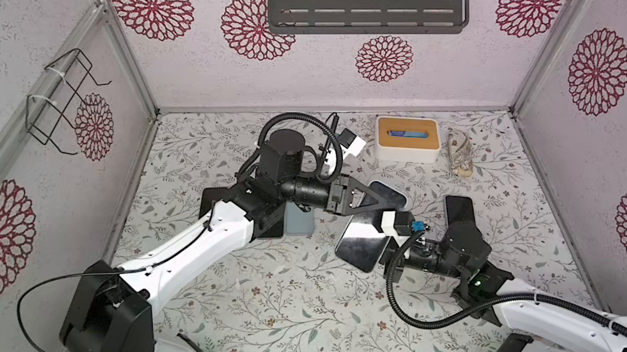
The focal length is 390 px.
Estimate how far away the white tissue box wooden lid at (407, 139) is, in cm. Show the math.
True size ~ 13.7 cm
Edges: (407, 116), (407, 162)
Apparent size = 162 - 116 = 46 px
Depth = focal length * true size / apparent size = 390 * 13.7 / 46 = 116.2 cm
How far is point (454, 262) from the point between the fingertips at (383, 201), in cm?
14.8
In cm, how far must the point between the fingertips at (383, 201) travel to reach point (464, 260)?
15.6
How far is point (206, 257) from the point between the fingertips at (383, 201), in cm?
30.6
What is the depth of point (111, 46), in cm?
104.1
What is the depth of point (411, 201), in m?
1.028
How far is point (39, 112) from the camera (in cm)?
72.8
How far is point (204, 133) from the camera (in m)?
1.175
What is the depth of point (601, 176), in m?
0.925
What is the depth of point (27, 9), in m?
0.740
